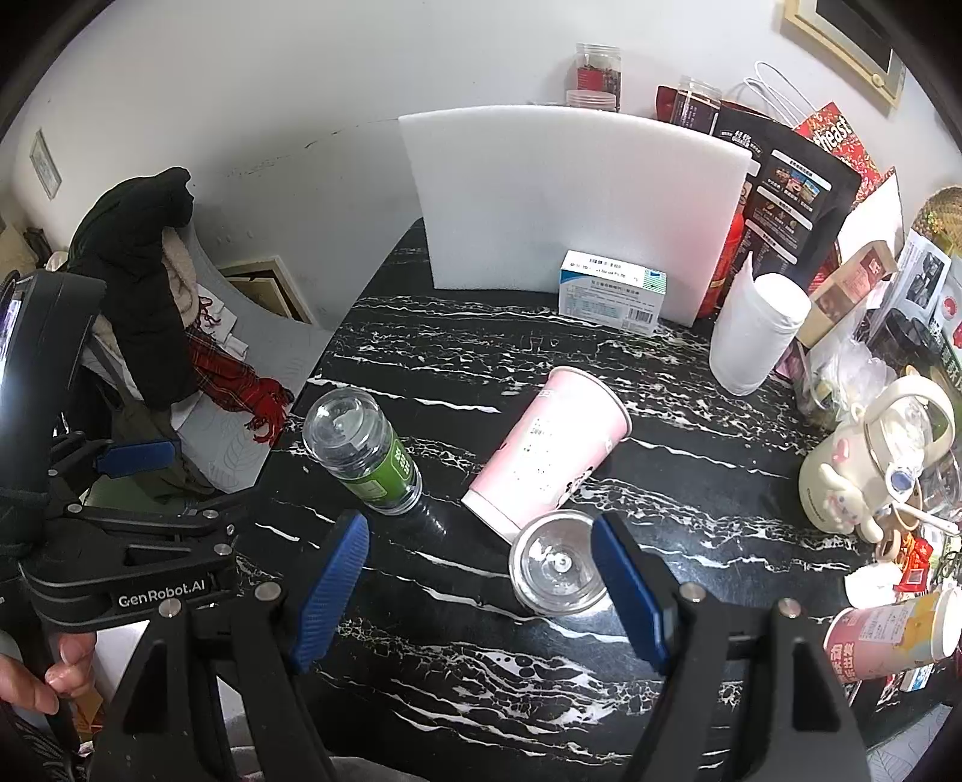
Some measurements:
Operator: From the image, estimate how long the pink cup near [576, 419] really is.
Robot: Approx. 14.3 centimetres
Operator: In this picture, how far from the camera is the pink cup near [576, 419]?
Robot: Approx. 28.2 centimetres
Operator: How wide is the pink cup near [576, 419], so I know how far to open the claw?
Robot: Approx. 7.0 centimetres
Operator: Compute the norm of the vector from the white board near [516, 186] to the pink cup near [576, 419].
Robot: Approx. 26.8 centimetres
